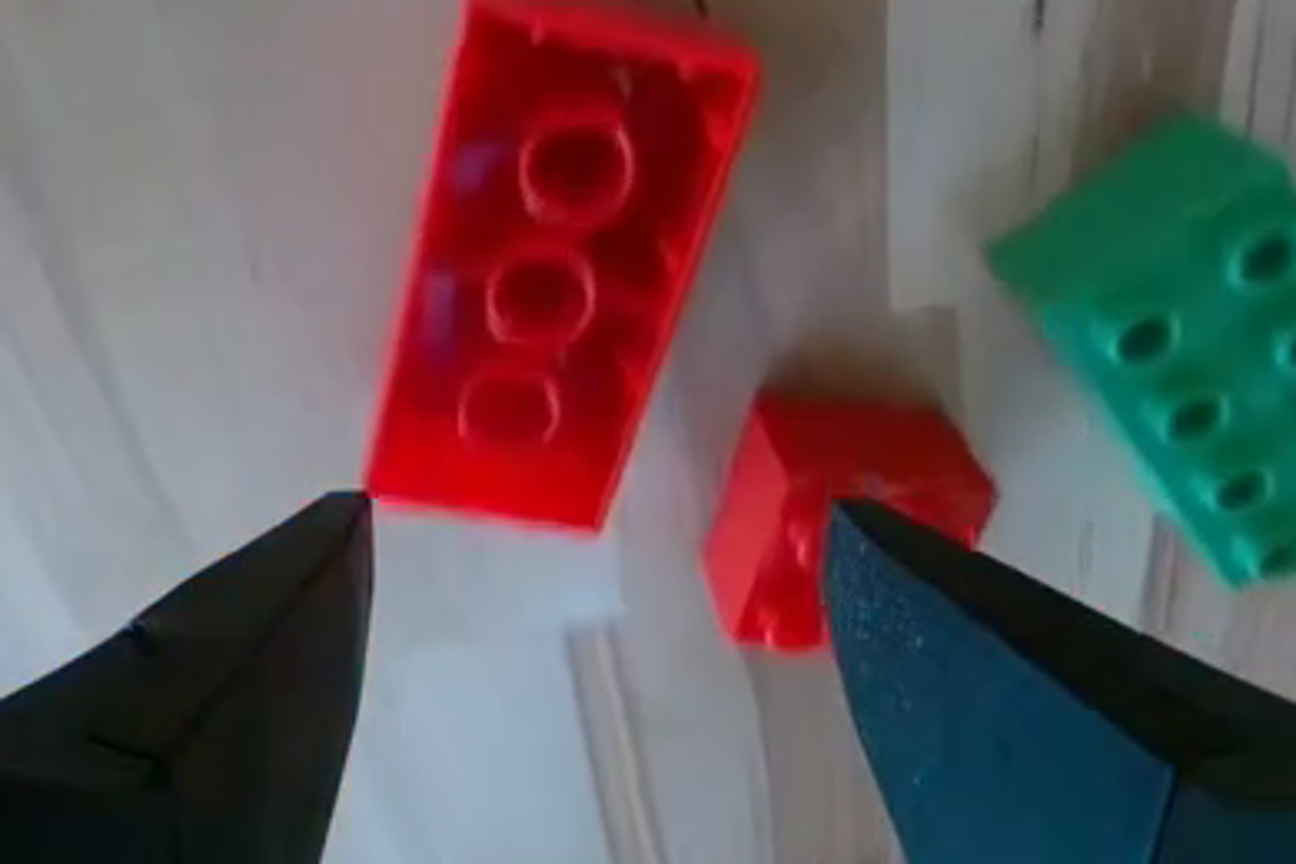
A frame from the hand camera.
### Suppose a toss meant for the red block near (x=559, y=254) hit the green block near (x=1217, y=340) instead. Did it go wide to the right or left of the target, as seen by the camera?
Right

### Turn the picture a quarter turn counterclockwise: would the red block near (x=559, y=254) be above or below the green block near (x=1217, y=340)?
Below

